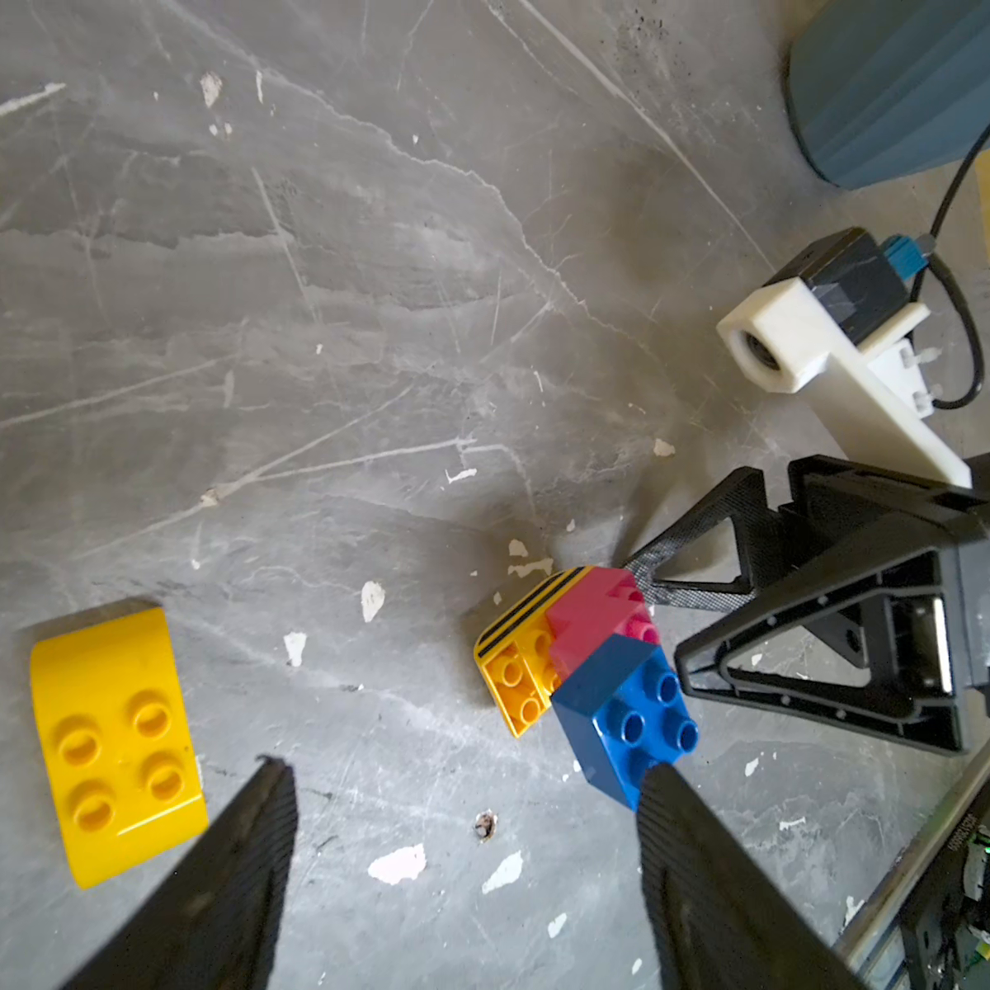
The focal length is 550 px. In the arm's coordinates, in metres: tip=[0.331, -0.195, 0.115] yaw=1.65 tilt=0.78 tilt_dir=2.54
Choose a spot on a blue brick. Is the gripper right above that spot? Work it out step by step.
Blue brick: at (627, 723)
Where the gripper would land: (292, 671)
Offset right in the image ≈ 0.080 m
Offset up in the image ≈ -0.010 m
Image right, in the arm's axes = (cos(yaw), sin(yaw)) = (cos(1.65), sin(1.65)) = (-0.079, 0.997)
Image up, in the arm's axes = (-sin(yaw), cos(yaw)) = (-0.997, -0.079)
Move = offset right × image right + offset up × image up = 0.080 × (-0.079, 0.997) + (-0.010) × (-0.997, -0.079) = (0.004, 0.081) m
Goal = tip + move = (0.331, -0.195) + (0.004, 0.081) = (0.335, -0.114) m
Length of the move = √(0.004² + 0.081²) = 0.081 m
Lined up (within 0.02 m)? 0.081 ≥ 0.02, so no
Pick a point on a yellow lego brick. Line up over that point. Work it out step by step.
Yellow lego brick: at (104, 675)
Where the gripper would land: (292, 671)
Offset right in the image ≈ -0.053 m
Offset up in the image ≈ 0.008 m
Image right, in the arm's axes = (cos(yaw), sin(yaw)) = (cos(1.65), sin(1.65)) = (-0.079, 0.997)
Image up, in the arm's axes = (-sin(yaw), cos(yaw)) = (-0.997, -0.079)
Move = offset right × image right + offset up × image up = -0.053 × (-0.079, 0.997) + 0.008 × (-0.997, -0.079) = (-0.004, -0.053) m
Goal = tip + move = (0.331, -0.195) + (-0.004, -0.053) = (0.327, -0.248) m
Length of the move = √((-0.004)² + (-0.053)²) = 0.053 m
Lined up before moving (within 0.02 m)? 0.053 ≥ 0.02, so no
